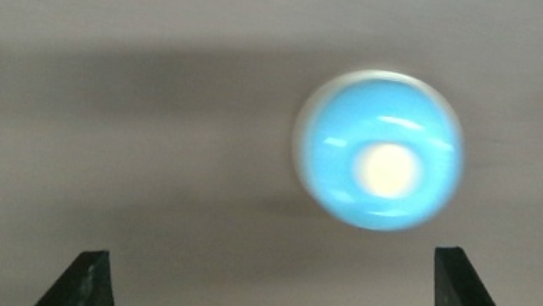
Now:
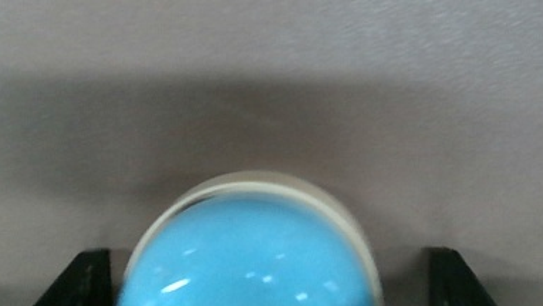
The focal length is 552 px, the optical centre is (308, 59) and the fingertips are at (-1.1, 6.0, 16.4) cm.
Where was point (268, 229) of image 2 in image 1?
[392, 93]
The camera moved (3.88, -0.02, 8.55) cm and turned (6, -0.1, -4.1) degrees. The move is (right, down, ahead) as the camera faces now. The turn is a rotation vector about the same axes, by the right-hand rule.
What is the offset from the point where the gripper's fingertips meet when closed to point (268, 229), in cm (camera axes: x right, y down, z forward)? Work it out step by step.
Match in image 1: (392, 93)
Lens distortion: small
Without the rotation = (392, 93) rotated by (-6, 0.1, 4.1) degrees = (389, 158)
Disparity in x = 389 - 268 = 121 px
Pixels from centre = 389 - 308 = 81 px
Depth = (focal length · move right - pixels from centre · move ahead) / disparity = (552 · 3.88 - 81 · 8.55) / 121 = (2141.76 - 692.55) / 121 = 1449.21 / 121 = 12.0 cm
Right of the camera = (x - centre x) · depth / focal length = (268 - 308) · 12.0 / 552 = -0.9 cm
Down from the camera = (y - centre y) · depth / focal length = (229 - 59) · 12.0 / 552 = 3.7 cm
Offset = (right, down, depth) - fingertips = (-0.9, 3.7, 12.0) - (-1.1, 6.0, 16.4) = (0.2, -2.3, -4.4) cm
Would closing now pinch that exact spot? no
